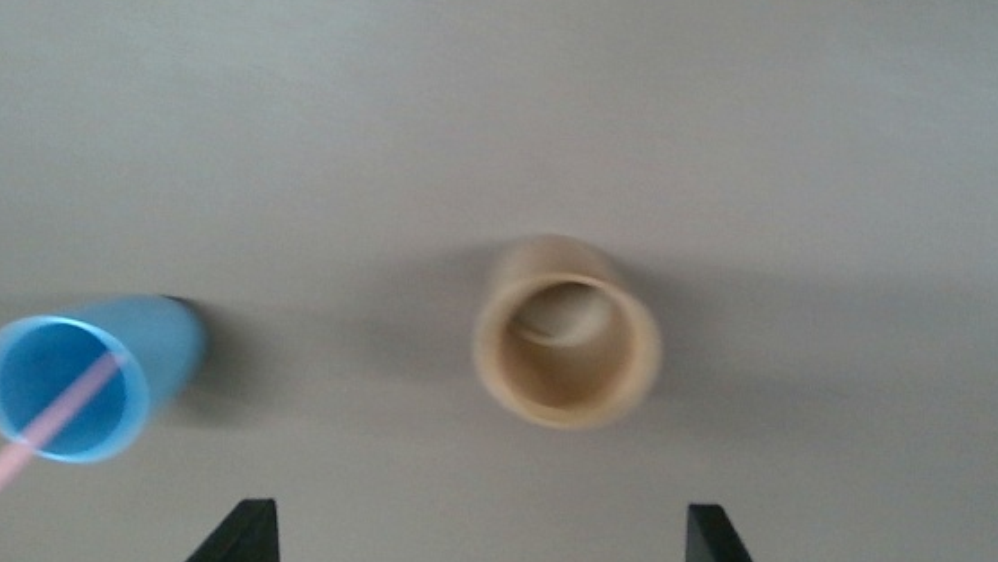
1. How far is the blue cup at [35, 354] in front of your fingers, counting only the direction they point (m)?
Approximately 0.219 metres
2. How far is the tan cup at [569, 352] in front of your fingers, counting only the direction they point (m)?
Approximately 0.277 metres
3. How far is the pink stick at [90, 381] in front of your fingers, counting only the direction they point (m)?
Approximately 0.230 metres
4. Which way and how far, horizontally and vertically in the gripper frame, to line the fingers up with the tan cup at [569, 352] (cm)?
Right by 3.5 centimetres; down by 2.7 centimetres
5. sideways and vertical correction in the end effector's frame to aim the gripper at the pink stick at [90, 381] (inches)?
Left by 9.5 inches; down by 1.3 inches
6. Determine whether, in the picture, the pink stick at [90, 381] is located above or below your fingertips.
Above
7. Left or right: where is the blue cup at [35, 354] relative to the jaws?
Left
